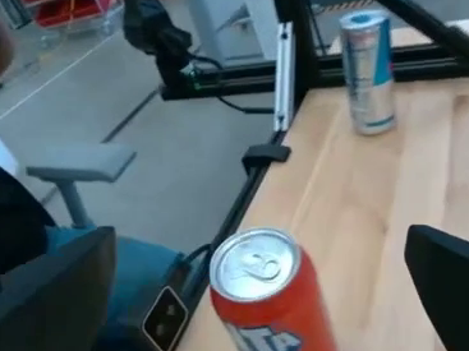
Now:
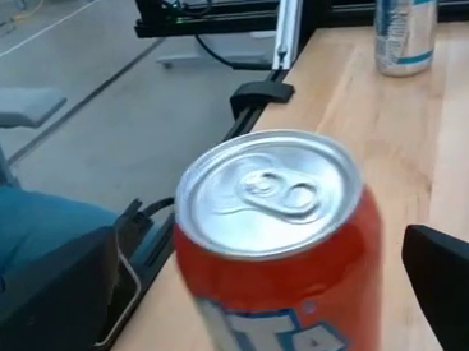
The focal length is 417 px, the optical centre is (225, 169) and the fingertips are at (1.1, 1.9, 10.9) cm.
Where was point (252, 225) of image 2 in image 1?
[247, 284]
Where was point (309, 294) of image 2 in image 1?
[276, 317]
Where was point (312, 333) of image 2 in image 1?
[281, 336]
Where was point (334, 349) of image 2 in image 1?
[295, 343]
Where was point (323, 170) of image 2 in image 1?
[283, 251]
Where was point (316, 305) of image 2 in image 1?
[280, 322]
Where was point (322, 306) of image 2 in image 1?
[284, 322]
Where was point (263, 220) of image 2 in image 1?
[253, 281]
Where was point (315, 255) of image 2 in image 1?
[277, 298]
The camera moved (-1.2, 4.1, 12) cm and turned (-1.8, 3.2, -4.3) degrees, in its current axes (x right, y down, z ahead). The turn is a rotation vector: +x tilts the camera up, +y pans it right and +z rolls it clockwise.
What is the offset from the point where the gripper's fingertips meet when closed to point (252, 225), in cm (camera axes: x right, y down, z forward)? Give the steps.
In image 1: (247, 284)
Lens distortion: small
With the camera's turn undone = (247, 284) rotated by (1.8, -3.2, 4.3) degrees = (216, 270)
Shift in y = 270 - 225 = 45 px
Pixels from centre = 270 - 169 = 101 px
Depth = (focal length * move down - pixels from centre * move ahead) / shift = (417 * 4.1 - 101 * 12) / 45 = (1709.7 - 1212) / 45 = 497.7 / 45 = 11.1 cm
Right of the camera = (x - centre x) * depth / focal length = (252 - 225) * 11.1 / 417 = 0.7 cm
Down from the camera = (y - centre y) * depth / focal length = (225 - 169) * 11.1 / 417 = 1.5 cm
From the fingertips = (right, down, depth) - fingertips = (0.7, 1.5, 11.1) - (1.1, 1.9, 10.9) = (-0.4, -0.4, 0.2) cm
Between the fingers? yes
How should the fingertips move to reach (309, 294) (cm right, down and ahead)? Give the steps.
In image 1: (276, 317)
Lens distortion: small
With the camera's turn undone = (276, 317) rotated by (1.8, -3.2, 4.3) degrees = (242, 304)
Shift in x = 242 - 309 = -67 px
Pixels from centre = 242 - 225 = 17 px
Depth = (focal length * move right - pixels from centre * move ahead) / shift = (417 * (-1.2) - 17 * 12) / (-67) = (-500.4 - 204) / (-67) = -704.4 / (-67) = 10.5 cm
Right of the camera = (x - centre x) * depth / focal length = (309 - 225) * 10.5 / 417 = 2.1 cm
Down from the camera = (y - centre y) * depth / focal length = (294 - 169) * 10.5 / 417 = 3.1 cm
From the fingertips = (right, down, depth) - fingertips = (2.1, 3.1, 10.5) - (1.1, 1.9, 10.9) = (1.0, 1.2, -0.4) cm
Between the fingers? maybe
